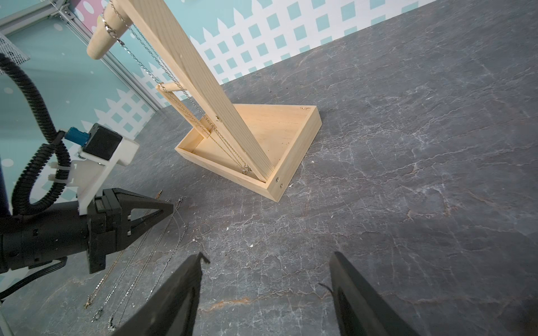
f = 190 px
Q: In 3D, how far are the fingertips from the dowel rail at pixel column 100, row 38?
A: about 0.275 m
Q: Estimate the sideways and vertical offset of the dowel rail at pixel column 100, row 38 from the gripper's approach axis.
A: left: 0.181 m, then up: 0.110 m
